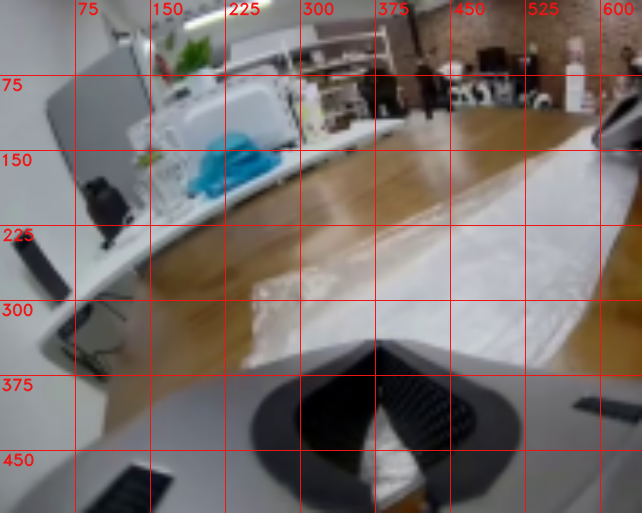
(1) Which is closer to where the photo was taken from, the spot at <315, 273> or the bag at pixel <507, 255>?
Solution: The bag at pixel <507, 255>, by the look of it.
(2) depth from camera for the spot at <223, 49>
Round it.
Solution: 290 centimetres from the camera.
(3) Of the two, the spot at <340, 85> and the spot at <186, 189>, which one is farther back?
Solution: Probably the spot at <340, 85>.
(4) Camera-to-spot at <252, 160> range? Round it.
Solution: It's about 55 centimetres away.
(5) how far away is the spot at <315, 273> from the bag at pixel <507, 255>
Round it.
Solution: My estimate is 17 centimetres.
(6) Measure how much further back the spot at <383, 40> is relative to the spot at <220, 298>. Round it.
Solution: I'd say 264 centimetres.
